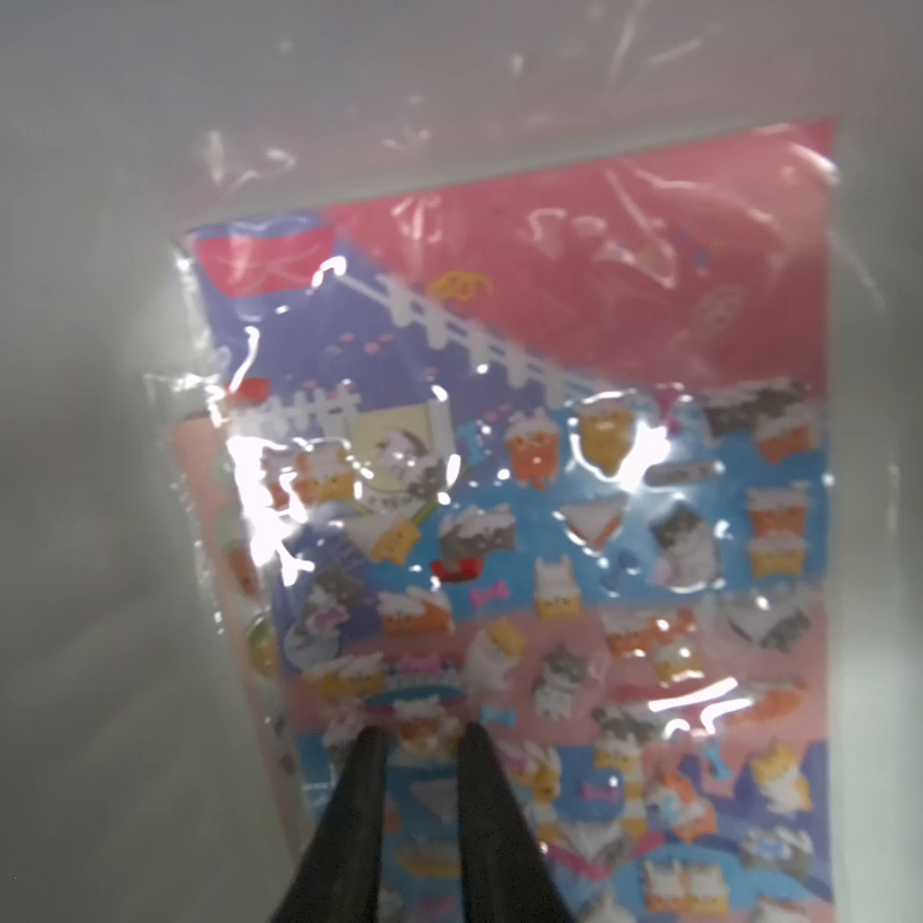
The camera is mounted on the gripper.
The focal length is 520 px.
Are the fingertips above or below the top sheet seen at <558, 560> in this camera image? Below
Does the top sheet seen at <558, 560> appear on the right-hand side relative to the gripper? Yes
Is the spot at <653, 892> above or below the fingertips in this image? Below
